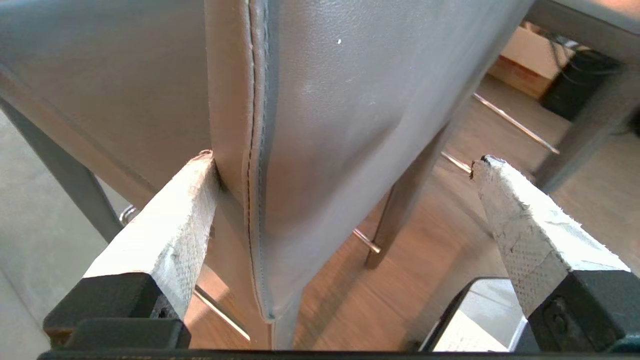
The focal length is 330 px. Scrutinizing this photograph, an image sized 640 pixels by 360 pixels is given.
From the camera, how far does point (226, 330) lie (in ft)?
2.251

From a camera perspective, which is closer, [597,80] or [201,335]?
[201,335]

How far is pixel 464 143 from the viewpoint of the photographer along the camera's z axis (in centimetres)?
118.5

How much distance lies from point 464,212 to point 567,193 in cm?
41.9

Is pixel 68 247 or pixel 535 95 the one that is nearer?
pixel 68 247

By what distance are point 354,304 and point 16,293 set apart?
72.1 cm

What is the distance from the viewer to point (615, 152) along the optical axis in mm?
1231

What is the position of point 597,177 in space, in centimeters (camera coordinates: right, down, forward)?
(98.7, -2.5, 114.7)

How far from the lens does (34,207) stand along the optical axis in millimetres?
804

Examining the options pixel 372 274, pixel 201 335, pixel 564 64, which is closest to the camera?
pixel 201 335

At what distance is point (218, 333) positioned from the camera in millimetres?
680

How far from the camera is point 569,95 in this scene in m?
1.245

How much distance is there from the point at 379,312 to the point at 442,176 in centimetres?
51.5

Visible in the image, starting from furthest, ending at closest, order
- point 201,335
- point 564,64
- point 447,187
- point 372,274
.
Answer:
point 564,64 > point 447,187 > point 372,274 > point 201,335

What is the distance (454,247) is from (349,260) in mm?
305

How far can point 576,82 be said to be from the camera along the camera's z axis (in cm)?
120.6

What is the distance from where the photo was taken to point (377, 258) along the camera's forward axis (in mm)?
828

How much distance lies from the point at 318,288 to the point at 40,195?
74.7 cm

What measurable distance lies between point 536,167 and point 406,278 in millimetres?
710

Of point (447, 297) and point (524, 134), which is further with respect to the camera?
point (524, 134)

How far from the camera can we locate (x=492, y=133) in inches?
49.16

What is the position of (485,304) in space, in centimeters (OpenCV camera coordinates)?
(28.4, 20.7, 55.8)

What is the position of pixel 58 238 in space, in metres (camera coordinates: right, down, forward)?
(-0.618, 0.127, 0.764)
